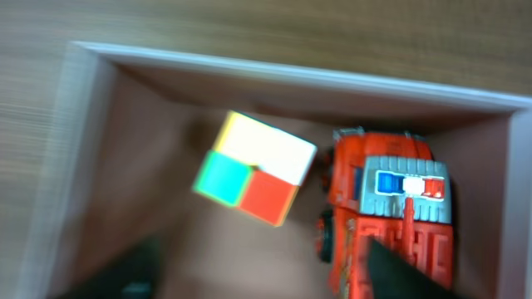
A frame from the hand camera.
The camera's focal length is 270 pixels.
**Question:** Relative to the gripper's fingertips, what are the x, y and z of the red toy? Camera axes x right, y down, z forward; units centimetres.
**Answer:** (6.0, -1.8, 3.5)

